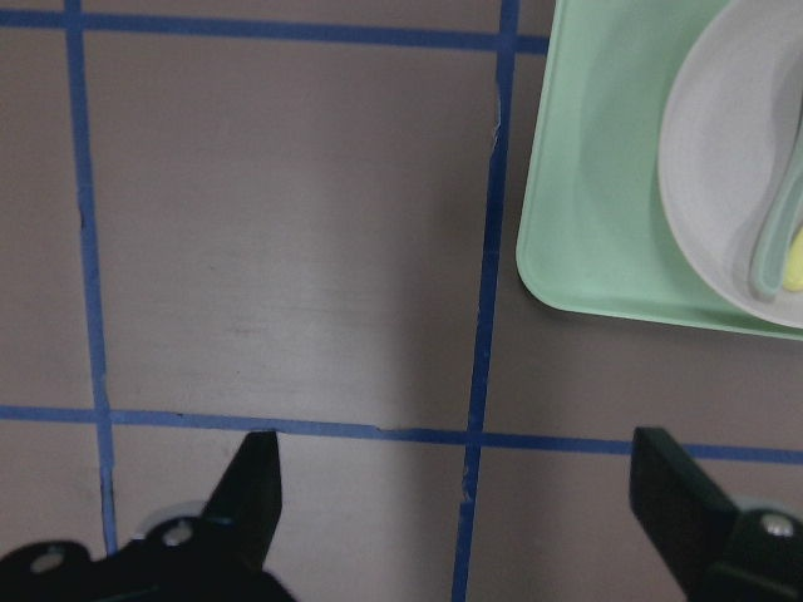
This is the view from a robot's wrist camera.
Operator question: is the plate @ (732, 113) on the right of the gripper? yes
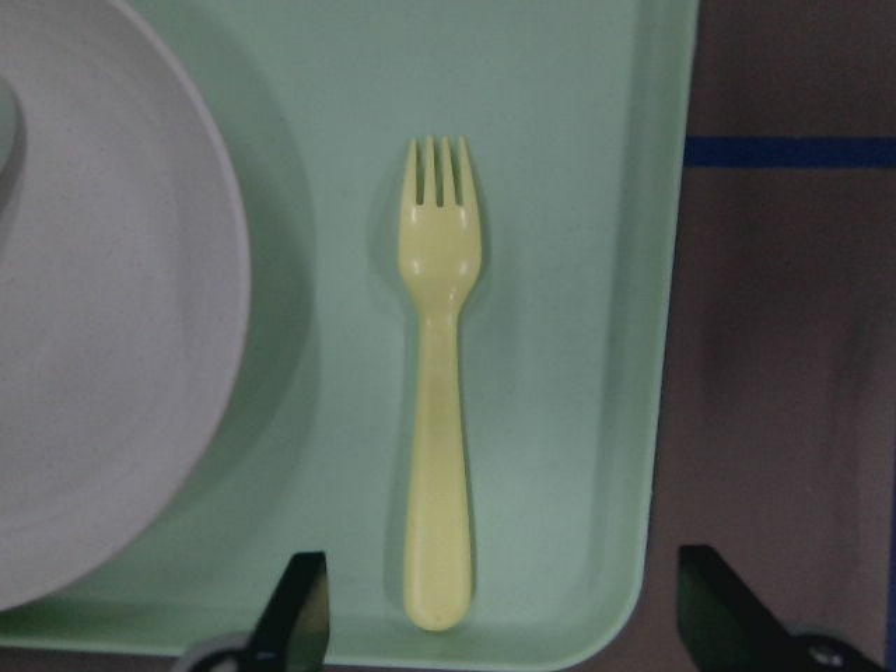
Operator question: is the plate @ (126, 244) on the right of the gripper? no
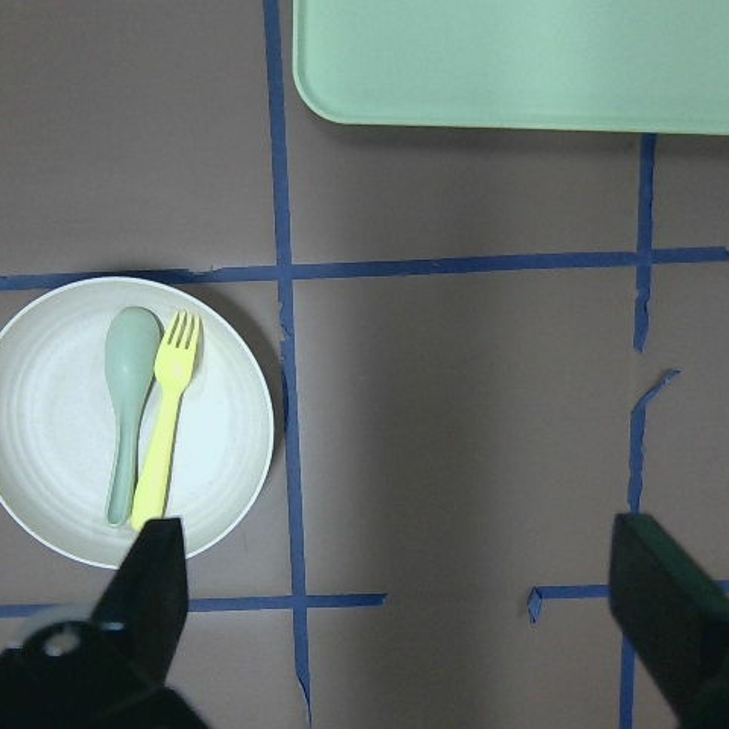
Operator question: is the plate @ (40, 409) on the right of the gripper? no
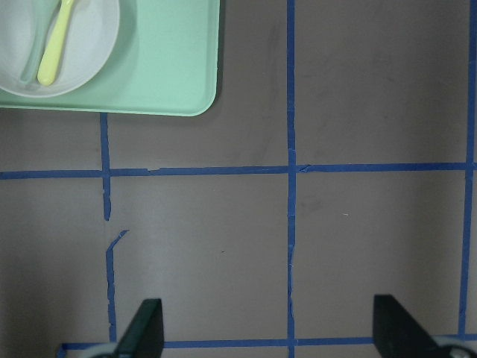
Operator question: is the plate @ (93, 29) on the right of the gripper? no
